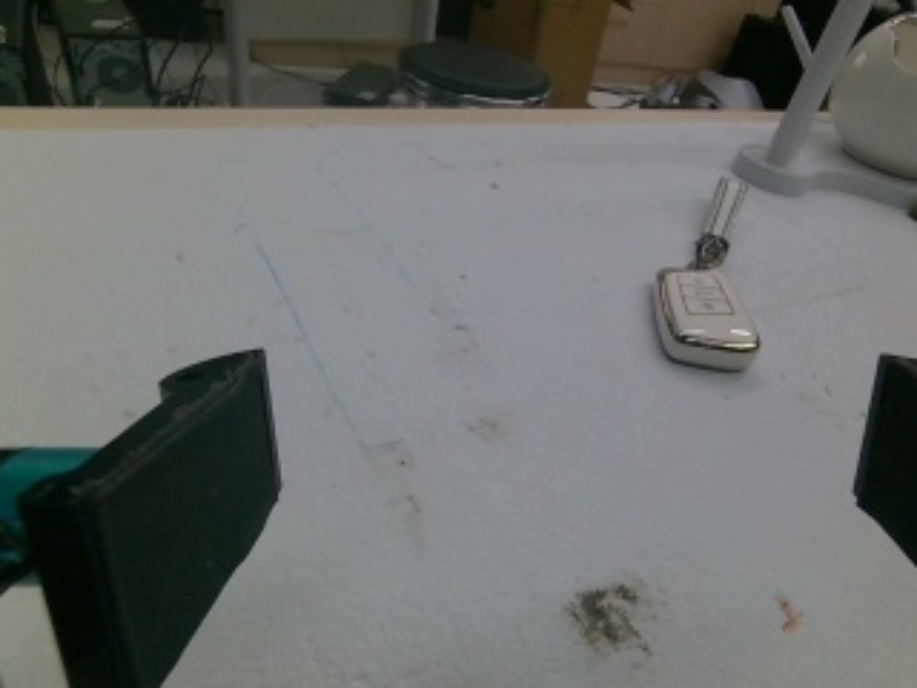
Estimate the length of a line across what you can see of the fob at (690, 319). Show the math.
True span ≈ 4.1 cm
Opposite edges: (657, 319), (749, 319)
Span in pixels = 749 - 657 = 92 px
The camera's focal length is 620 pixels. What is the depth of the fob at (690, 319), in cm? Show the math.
Depth = focal length × true span / span in pixels = 620 × 4.1 / 92 = 27.6 cm
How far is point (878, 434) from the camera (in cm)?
9.0
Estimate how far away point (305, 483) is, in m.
0.18
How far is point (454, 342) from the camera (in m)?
0.25
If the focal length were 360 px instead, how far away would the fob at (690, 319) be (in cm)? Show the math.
Depth = focal length × true span / span in pixels = 360 × 4.1 / 92 = 16.0 cm
